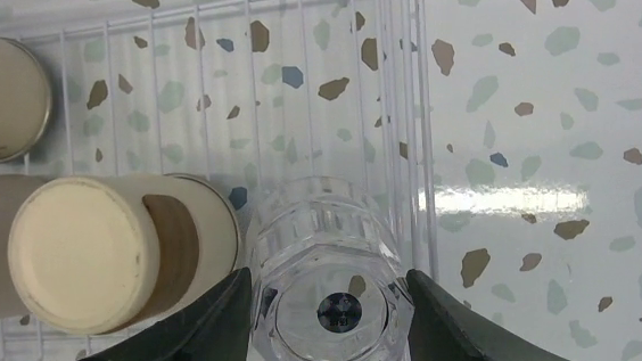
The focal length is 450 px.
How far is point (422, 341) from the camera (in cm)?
12.0
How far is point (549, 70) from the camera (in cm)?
25.2
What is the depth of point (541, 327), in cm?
26.2
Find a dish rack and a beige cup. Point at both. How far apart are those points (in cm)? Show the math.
Dish rack: pixel (254, 70), depth ≈ 27.2 cm
Beige cup: pixel (3, 83), depth ≈ 23.6 cm
Difference across the image ≈ 12.9 cm
Depth difference = 27.2 - 23.6 = 3.6 cm
Distance = sqrt(difference across the image^2 + depth difference^2) = sqrt(12.9^2 + 3.6^2) = 13.4 cm
